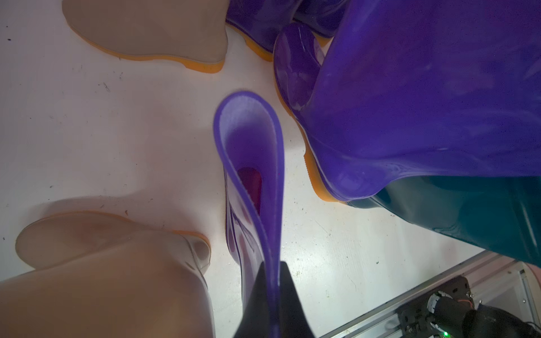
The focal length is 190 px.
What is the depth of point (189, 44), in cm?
28.7
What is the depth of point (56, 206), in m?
0.280
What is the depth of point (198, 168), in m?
0.335
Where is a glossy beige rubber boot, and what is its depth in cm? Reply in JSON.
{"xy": [137, 29], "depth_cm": 27.7}
